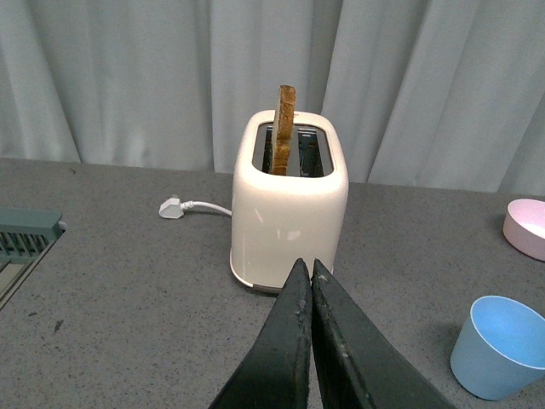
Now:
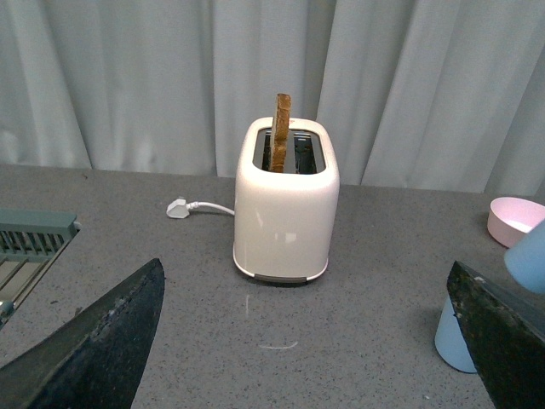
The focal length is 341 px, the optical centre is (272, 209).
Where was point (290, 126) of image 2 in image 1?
[294, 121]
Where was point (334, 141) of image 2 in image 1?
[341, 138]
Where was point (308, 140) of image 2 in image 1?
[313, 136]
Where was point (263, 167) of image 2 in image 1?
[264, 167]
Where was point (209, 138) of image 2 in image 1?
[206, 131]
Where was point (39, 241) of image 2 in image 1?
[22, 242]
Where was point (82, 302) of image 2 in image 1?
[63, 314]
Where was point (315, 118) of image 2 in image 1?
[320, 111]
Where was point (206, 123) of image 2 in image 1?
[203, 116]
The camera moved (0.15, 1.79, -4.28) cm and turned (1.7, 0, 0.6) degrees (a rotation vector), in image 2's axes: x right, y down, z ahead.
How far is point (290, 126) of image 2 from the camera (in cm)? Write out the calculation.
Same point in image 1: (294, 121)
Lens distortion: small
With the camera's turn undone = (294, 121) rotated by (-1.7, 0, -0.6) degrees = (293, 131)
Disparity in y = 131 - 126 = 5 px, too small to triangulate
Depth ≈ 53.2 cm
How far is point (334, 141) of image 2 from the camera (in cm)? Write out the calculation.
Same point in image 1: (341, 138)
Lens distortion: small
With the camera's turn undone = (341, 138) rotated by (-1.7, 0, -0.6) degrees = (340, 148)
Disparity in y = 148 - 141 = 7 px, too small to triangulate
Depth ≈ 68.5 cm
